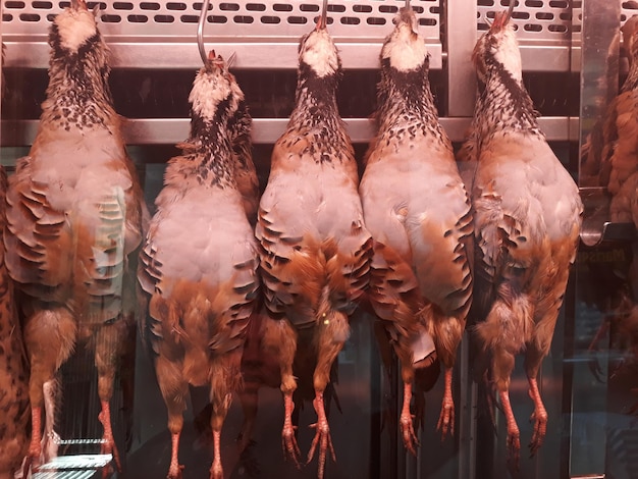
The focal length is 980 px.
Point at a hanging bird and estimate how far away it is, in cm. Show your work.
Position in the image: (415, 220)
Edges: (403, 9), (415, 453)
Size in pixels = √((415 − 403)² + (453 − 9)²) = 444 px
True size ≈ 40.0 cm
Depth = focal length × true size ÷ size in pixels = 980 × 40.0 ÷ 444 = 88.3 cm
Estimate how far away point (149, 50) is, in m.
0.931
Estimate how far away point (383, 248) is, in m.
0.873
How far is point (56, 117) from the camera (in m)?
0.886
